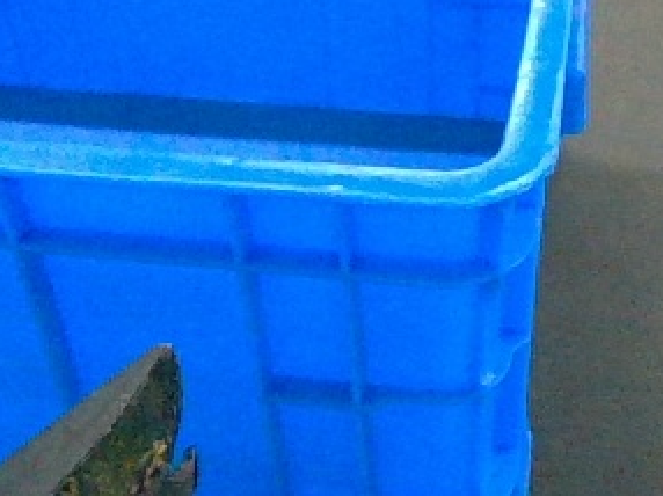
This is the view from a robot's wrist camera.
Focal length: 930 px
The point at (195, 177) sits 23.4 centimeters from the camera.
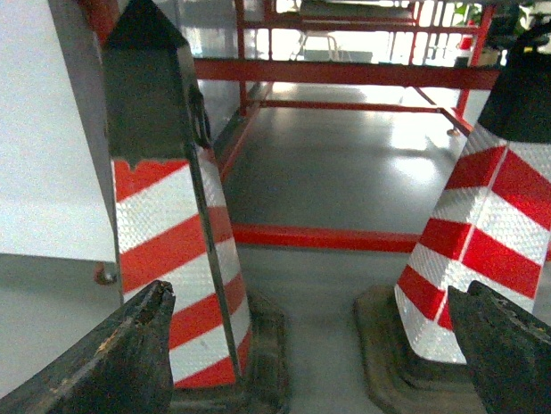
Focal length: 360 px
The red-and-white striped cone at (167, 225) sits 47.4 centimeters from the camera.
